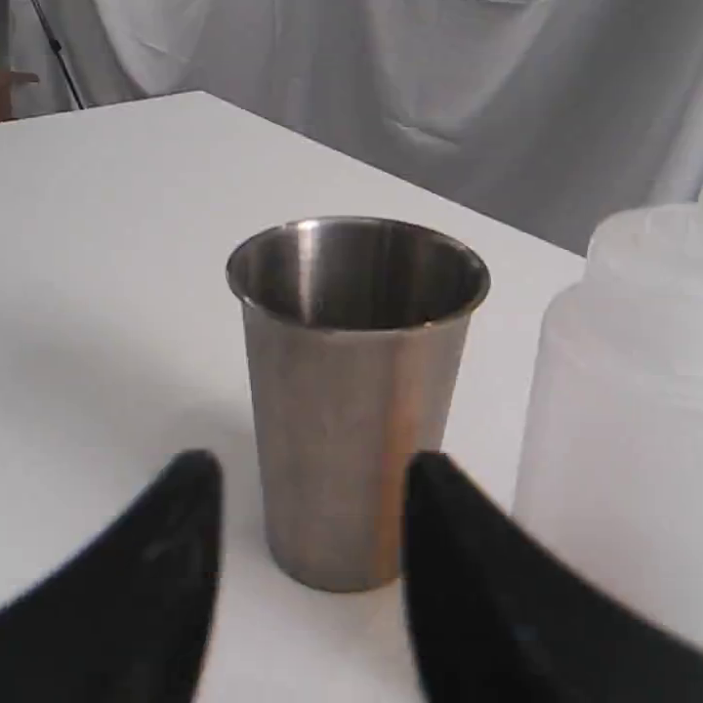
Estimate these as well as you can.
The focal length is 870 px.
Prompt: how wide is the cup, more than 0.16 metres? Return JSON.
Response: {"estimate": false}

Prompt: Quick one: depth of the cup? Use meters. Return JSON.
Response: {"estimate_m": 0.272}

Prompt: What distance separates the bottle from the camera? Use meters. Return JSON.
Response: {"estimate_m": 0.199}

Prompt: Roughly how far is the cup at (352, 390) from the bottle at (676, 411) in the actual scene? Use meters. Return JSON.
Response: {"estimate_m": 0.101}

